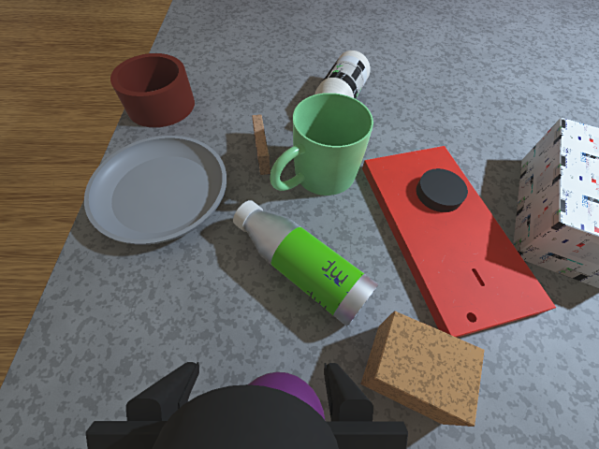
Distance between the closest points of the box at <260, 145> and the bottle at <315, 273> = 58 mm
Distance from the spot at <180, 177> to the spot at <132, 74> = 179 mm
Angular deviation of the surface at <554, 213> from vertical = 1 degree
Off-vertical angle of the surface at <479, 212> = 90 degrees
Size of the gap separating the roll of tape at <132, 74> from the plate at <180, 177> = 40 mm
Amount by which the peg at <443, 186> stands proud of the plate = 13 mm
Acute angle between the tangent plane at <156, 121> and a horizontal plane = 90 degrees
